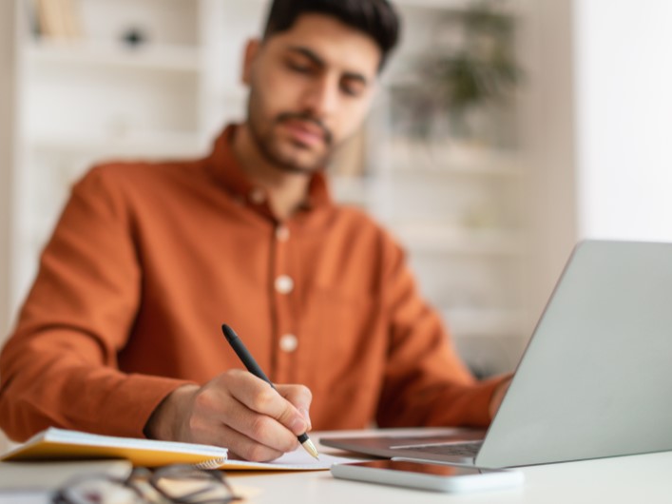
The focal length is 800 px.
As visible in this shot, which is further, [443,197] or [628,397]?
[443,197]

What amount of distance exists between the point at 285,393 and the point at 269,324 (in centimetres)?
74

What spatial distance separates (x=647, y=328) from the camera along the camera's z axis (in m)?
0.70

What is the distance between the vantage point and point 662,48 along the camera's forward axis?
3.02 meters

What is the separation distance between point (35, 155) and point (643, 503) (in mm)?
2958

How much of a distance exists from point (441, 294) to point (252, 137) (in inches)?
81.2

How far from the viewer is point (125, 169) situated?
1.53 m

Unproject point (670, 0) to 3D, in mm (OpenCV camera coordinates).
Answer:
(1272, -956, 3041)

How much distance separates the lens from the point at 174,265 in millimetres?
1460

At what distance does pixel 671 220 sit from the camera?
296 centimetres

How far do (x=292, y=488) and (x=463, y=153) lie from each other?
2960mm

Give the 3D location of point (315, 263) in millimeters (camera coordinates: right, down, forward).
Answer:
(-41, 23, 1588)

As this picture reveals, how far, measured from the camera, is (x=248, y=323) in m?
1.46

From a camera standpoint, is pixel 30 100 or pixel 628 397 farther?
pixel 30 100

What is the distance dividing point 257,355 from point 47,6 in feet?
6.60

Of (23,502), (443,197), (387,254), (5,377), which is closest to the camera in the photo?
(23,502)

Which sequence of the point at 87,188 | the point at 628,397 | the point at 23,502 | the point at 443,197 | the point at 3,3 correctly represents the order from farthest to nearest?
1. the point at 443,197
2. the point at 3,3
3. the point at 87,188
4. the point at 628,397
5. the point at 23,502

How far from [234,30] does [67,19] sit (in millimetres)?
707

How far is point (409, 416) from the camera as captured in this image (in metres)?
1.46

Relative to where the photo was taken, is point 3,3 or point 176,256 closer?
point 176,256

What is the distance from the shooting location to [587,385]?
692 millimetres

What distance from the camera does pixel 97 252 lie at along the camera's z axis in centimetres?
134

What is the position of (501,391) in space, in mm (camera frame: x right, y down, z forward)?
(233, 196, 1128)
